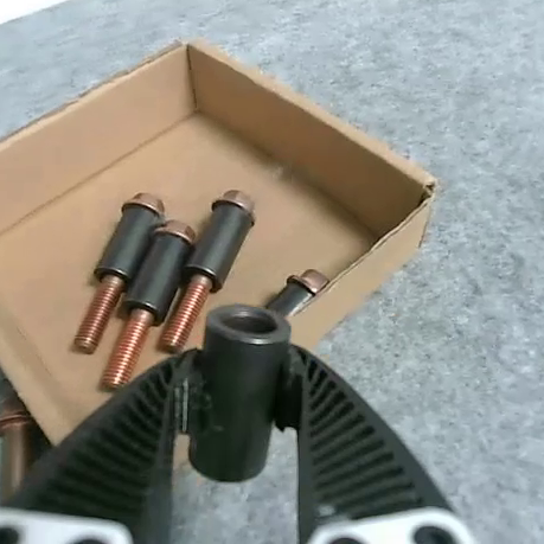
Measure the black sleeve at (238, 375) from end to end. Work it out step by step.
Physical span ≈ 4.0 cm
Edge pixels: (211, 479), (257, 307)
Span in the image = sqrt((257 - 211)^2 + (479 - 307)^2) = 178 px
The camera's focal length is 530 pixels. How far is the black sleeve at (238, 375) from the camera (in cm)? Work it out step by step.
Distance = focal length * physical span / span in the image = 530 * 4.0 / 178 = 11.9 cm
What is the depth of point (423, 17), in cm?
33.0
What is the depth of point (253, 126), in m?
0.26
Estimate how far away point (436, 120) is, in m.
0.27
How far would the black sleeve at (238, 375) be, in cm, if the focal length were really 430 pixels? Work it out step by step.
Distance = focal length * physical span / span in the image = 430 * 4.0 / 178 = 9.7 cm
